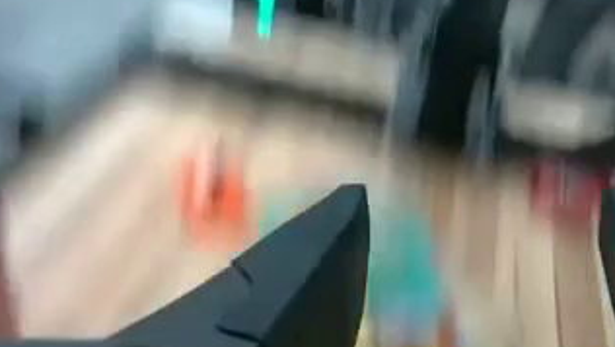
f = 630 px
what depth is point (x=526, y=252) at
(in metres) 0.589 metres
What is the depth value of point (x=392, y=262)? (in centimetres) 53.7 centimetres
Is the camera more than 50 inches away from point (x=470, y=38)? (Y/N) N
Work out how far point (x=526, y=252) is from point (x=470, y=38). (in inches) 8.8 inches
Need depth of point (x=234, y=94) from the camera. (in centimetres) 76.0 centimetres
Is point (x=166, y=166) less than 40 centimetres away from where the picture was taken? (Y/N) N
